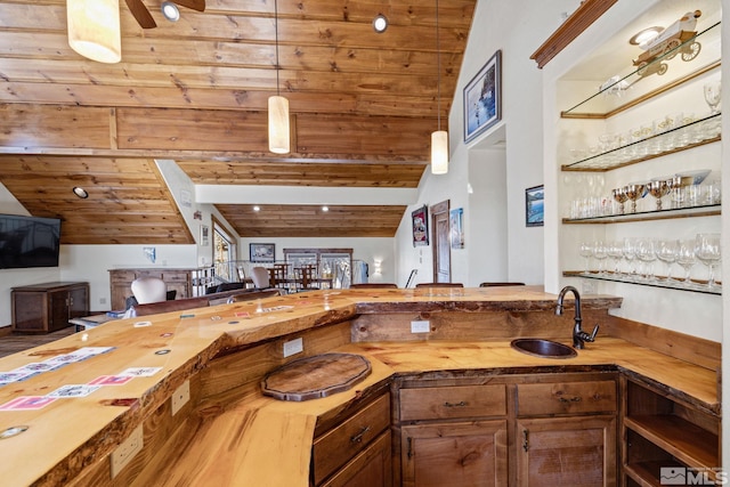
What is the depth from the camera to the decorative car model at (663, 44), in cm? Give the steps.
Opposite edges: (633, 63), (700, 15)
Physical size across the view ≈ 37.3 cm
Size in the image = √((700 - 633)² + (63 - 15)²) = 82 px
Focal length ≈ 340 px
Depth = focal length × physical size / size in the image = 340 × 37.3 / 82 = 154.7 cm
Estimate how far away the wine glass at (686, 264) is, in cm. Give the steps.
Opposite edges: (690, 240), (685, 282)
Physical size across the view ≈ 19.8 cm
Size in the image = √((690 - 685)² + (282 - 240)²) = 42 px
Depth = focal length × physical size / size in the image = 340 × 19.8 / 42 = 160.3 cm
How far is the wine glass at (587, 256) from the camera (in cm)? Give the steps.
Opposite edges: (586, 242), (586, 273)
Physical size across the view ≈ 19.3 cm
Size in the image = 273 - 242 = 31 px
Depth = focal length × physical size / size in the image = 340 × 19.3 / 31 = 211.7 cm
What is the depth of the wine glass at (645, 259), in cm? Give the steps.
Opposite edges: (644, 239), (649, 278)
Physical size across the view ≈ 20.8 cm
Size in the image = √((649 - 644)² + (278 - 239)²) = 39 px
Depth = focal length × physical size / size in the image = 340 × 20.8 / 39 = 181.3 cm
